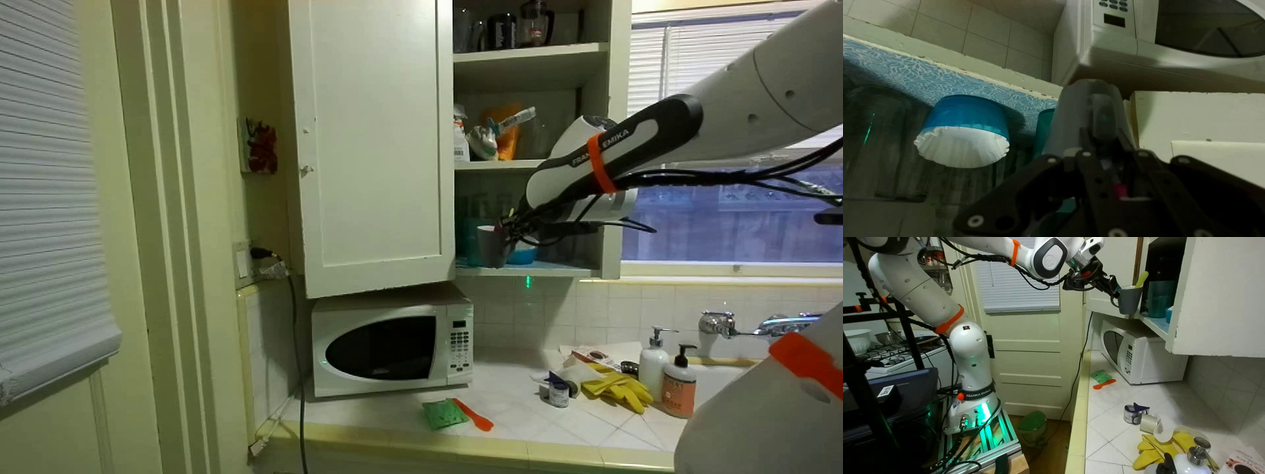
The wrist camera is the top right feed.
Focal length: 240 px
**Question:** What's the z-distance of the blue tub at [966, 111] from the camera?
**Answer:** 30.4 centimetres

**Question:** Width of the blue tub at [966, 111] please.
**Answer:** 10.7 centimetres

